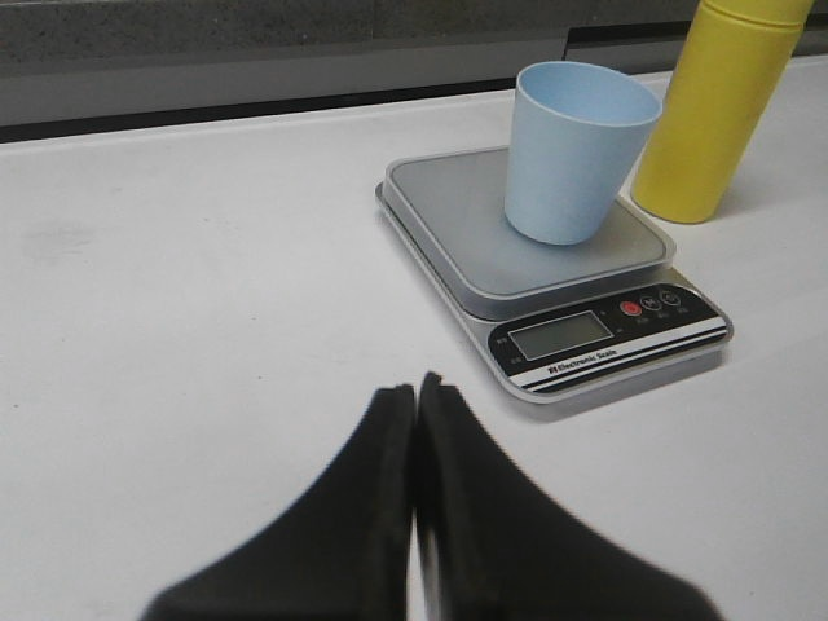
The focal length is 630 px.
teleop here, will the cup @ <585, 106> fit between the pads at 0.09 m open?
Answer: Yes.
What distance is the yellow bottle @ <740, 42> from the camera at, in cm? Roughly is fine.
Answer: Roughly 38 cm.
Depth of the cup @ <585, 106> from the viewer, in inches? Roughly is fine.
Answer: Roughly 14 in from the viewpoint.
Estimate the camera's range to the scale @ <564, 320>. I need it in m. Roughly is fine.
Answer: About 0.35 m from the camera.
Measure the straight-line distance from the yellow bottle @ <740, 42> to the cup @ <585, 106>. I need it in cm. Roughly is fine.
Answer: 11 cm
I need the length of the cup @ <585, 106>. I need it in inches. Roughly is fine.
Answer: About 4 in, I think.
